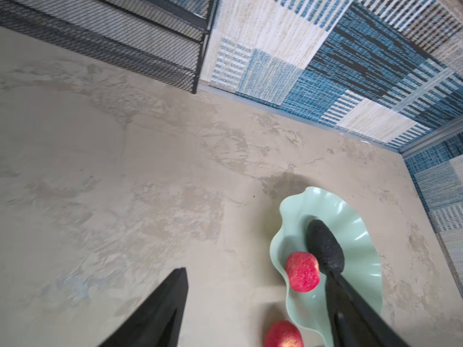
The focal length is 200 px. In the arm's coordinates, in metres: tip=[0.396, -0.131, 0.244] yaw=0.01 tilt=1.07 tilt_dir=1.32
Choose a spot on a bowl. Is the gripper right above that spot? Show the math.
Bowl: pixel (317, 204)
Going straight down, the gripper lands at: (182, 293)
Gap right in the image ≈ 0.221 m
Gap up in the image ≈ 0.138 m
Image right, in the arm's axes = (cos(yaw), sin(yaw)) = (cos(0.01), sin(0.01)) = (1.000, 0.010)
Image up, in the arm's axes = (-sin(yaw), cos(yaw)) = (-0.010, 1.000)
Move = gap right × image right + gap up × image up = 0.221 × (1.000, 0.010) + 0.138 × (-0.010, 1.000) = (0.220, 0.140) m
New position = tip + move = (0.396, -0.131) + (0.220, 0.140) = (0.616, 0.009) m
Length of the move = √(0.220² + 0.140²) = 0.261 m
Lined up (within 0.02 m)? 0.261 ≥ 0.02, so no
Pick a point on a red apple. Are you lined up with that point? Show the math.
Red apple: pixel (301, 265)
Going straight down, the gripper lands at: (182, 293)
Gap right in the image ≈ 0.163 m
Gap up in the image ≈ 0.031 m
Image right, in the arm's axes = (cos(yaw), sin(yaw)) = (cos(0.01), sin(0.01)) = (1.000, 0.010)
Image up, in the arm's axes = (-sin(yaw), cos(yaw)) = (-0.010, 1.000)
Move = gap right × image right + gap up × image up = 0.163 × (1.000, 0.010) + 0.031 × (-0.010, 1.000) = (0.163, 0.033) m
New position = tip + move = (0.396, -0.131) + (0.163, 0.033) = (0.559, -0.098) m
Length of the move = √(0.163² + 0.033²) = 0.166 m
Lined up (within 0.02 m)? 0.166 ≥ 0.02, so no
